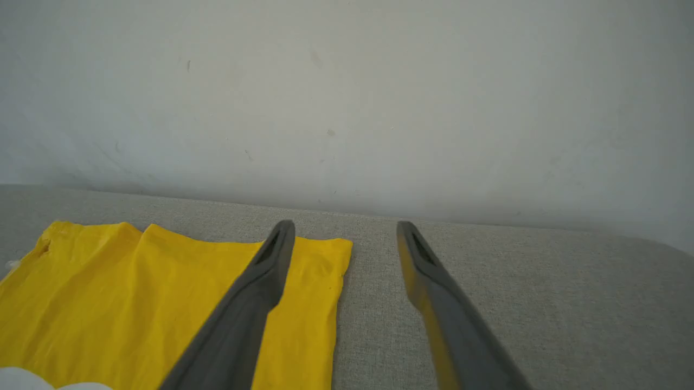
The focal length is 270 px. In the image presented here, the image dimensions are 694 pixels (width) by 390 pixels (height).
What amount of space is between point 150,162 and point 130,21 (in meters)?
0.227

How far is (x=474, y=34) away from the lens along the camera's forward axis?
22.2 centimetres

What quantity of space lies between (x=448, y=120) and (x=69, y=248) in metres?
0.426

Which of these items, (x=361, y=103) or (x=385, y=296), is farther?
(x=361, y=103)

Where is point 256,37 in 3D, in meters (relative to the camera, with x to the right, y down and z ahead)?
(-0.084, -0.150, 0.254)

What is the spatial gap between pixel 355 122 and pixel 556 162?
23.8cm

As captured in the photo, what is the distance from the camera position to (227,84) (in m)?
0.296

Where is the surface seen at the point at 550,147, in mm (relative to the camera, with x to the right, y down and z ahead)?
(228, -51, 290)

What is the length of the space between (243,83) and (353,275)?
0.772ft

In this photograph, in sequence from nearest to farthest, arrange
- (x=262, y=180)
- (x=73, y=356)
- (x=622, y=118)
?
(x=73, y=356) → (x=622, y=118) → (x=262, y=180)

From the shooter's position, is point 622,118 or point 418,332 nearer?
point 418,332

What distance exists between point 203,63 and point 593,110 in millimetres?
398

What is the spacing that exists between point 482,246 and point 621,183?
0.201m

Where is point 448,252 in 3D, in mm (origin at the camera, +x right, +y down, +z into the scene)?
(109, 62, 279)

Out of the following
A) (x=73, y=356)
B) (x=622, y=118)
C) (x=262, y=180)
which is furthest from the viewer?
(x=262, y=180)

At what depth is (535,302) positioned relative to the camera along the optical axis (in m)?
0.237

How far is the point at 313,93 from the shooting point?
28.8cm

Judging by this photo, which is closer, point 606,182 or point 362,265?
point 362,265

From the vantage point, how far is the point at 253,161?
0.382 metres

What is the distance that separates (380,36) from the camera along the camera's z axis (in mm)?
236

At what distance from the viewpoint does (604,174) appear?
304 mm

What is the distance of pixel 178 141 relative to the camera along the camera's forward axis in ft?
1.234

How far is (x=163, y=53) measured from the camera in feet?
0.917
